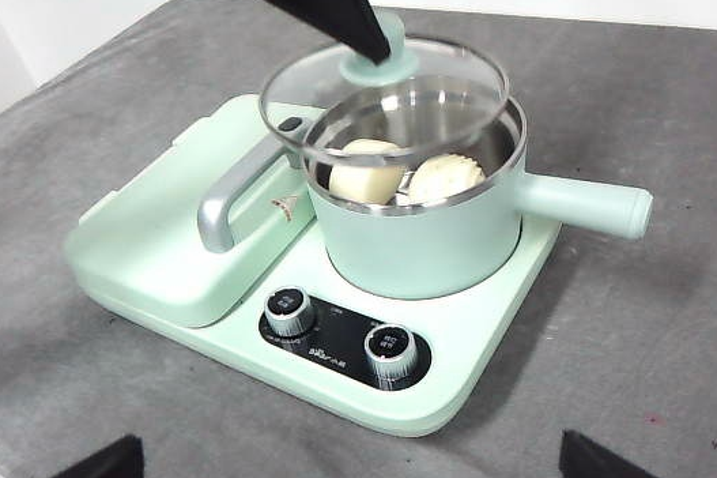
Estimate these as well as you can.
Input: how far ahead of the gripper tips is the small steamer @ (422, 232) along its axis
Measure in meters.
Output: 0.279
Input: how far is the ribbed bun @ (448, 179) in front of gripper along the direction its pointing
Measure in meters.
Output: 0.314
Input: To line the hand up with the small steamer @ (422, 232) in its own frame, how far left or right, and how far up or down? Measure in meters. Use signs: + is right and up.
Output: [+0.045, -0.026]
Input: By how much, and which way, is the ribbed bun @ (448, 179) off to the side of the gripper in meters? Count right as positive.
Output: +0.066
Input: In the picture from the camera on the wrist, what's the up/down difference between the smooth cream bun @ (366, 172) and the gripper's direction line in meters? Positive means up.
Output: +0.003
